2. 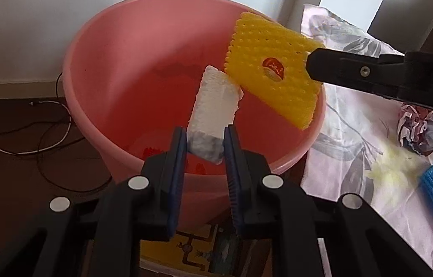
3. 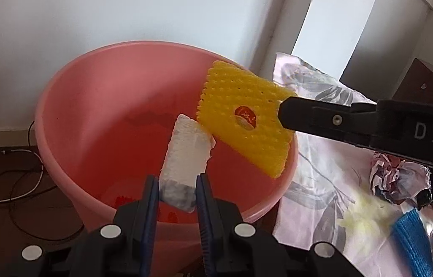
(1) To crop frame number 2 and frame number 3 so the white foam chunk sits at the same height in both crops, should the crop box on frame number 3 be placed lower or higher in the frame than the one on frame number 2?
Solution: lower
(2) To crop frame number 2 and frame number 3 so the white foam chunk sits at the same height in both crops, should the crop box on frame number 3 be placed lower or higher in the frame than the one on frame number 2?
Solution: lower
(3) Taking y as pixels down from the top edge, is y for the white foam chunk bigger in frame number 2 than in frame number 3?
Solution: no
